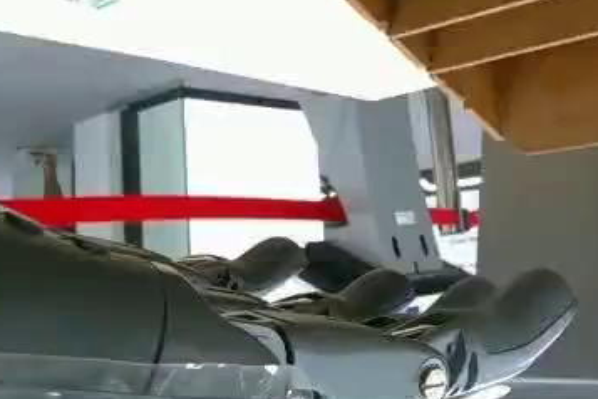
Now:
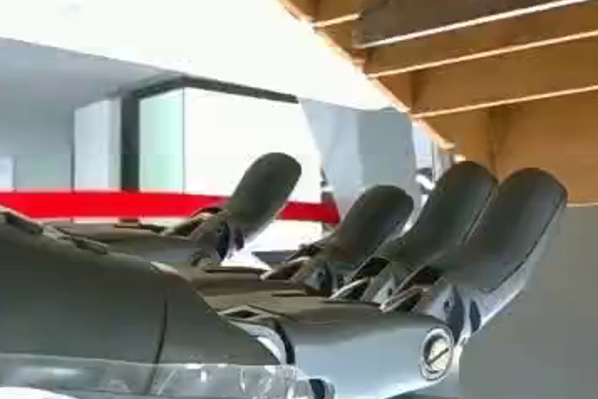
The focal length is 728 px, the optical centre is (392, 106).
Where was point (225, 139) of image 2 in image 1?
[228, 145]
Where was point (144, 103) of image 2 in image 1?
[144, 114]
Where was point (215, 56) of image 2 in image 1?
[230, 49]
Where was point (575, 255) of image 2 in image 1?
[574, 204]
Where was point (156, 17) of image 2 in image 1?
[179, 12]
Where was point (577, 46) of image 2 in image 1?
[567, 2]
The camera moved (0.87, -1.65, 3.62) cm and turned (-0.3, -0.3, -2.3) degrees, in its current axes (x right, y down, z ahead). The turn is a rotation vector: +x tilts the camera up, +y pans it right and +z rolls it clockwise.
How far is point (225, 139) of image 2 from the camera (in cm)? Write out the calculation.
Match in image 1: (228, 145)
Lens distortion: small
Corrected for the turn = (228, 145) rotated by (0.3, 0.3, 2.3) degrees = (231, 135)
Shift in x = 231 - 225 = 6 px, too small to triangulate
Estimated depth ≈ 383.6 cm
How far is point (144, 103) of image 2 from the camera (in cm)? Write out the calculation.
Match in image 1: (144, 114)
Lens distortion: small
Corrected for the turn = (144, 114) rotated by (0.3, 0.3, 2.3) degrees = (148, 100)
Shift in x = 148 - 144 = 4 px, too small to triangulate
Estimated depth ≈ 383.7 cm
